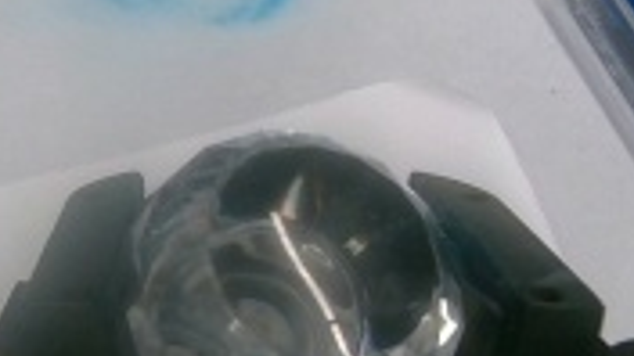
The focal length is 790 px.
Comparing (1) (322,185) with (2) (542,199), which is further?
(2) (542,199)

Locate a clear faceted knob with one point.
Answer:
[289, 311]

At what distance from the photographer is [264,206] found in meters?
0.09

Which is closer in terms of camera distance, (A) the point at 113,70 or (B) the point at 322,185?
(B) the point at 322,185

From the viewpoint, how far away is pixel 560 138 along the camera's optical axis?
0.575ft

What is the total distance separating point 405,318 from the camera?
8.3 centimetres

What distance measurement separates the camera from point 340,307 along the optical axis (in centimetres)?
8.3

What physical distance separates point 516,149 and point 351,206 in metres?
0.09

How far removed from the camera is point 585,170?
6.79 inches

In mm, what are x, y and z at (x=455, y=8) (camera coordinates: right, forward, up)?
(31, 187, 38)

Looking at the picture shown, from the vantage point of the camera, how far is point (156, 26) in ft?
0.55

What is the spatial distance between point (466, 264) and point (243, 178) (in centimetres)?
2.6

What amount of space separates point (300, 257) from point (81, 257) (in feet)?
0.08

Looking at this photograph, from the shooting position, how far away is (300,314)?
82mm

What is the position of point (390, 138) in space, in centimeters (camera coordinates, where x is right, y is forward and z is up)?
(1.4, 16.4, 0.8)

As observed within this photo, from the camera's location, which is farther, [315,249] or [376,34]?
[376,34]

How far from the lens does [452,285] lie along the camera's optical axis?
0.281 feet

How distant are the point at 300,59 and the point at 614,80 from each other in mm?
71
